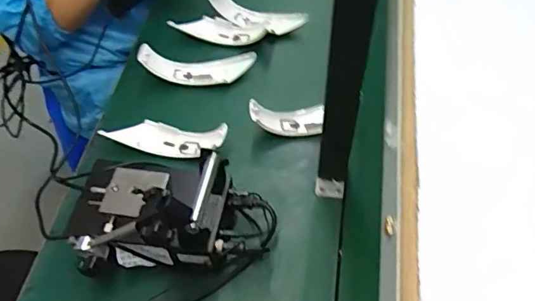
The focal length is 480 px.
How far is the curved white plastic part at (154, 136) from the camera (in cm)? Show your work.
Endpoints: (96, 132), (225, 138)
True size ≈ 19.2 cm
Size in pixels = sqrt((225 - 96)^2 + (138 - 132)^2) = 129 px
Depth = focal length * true size / size in pixels = 480 * 19.2 / 129 = 71.4 cm
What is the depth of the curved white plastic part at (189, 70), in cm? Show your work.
Endpoints: (136, 54), (254, 63)
True size ≈ 19.5 cm
Size in pixels = sqrt((254 - 136)^2 + (63 - 54)^2) = 118 px
Depth = focal length * true size / size in pixels = 480 * 19.5 / 118 = 79.3 cm
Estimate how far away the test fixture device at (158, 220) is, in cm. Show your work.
Endpoints: (64, 232), (275, 211)
True size ≈ 25.0 cm
Size in pixels = sqrt((275 - 64)^2 + (232 - 211)^2) = 212 px
Depth = focal length * true size / size in pixels = 480 * 25.0 / 212 = 56.6 cm
